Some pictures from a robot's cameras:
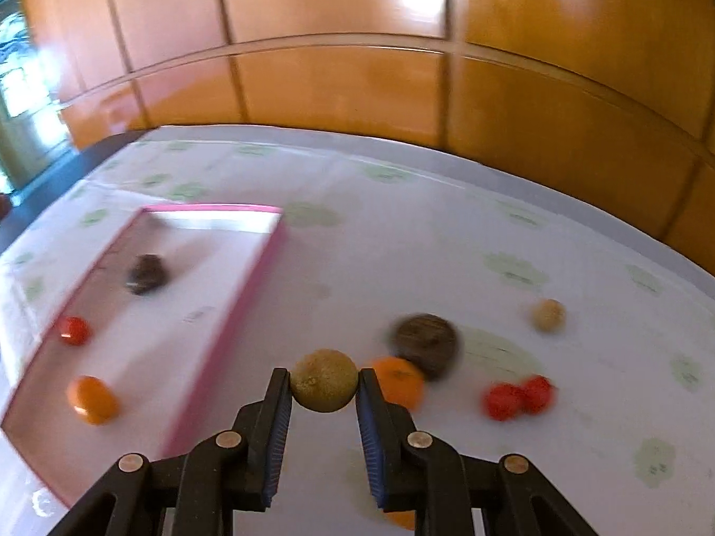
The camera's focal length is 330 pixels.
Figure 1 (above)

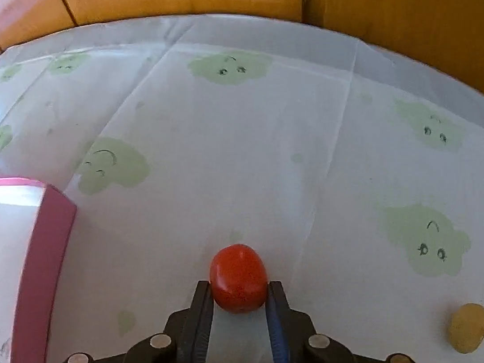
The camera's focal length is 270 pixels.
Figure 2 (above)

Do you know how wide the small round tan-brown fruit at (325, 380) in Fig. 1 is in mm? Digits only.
24

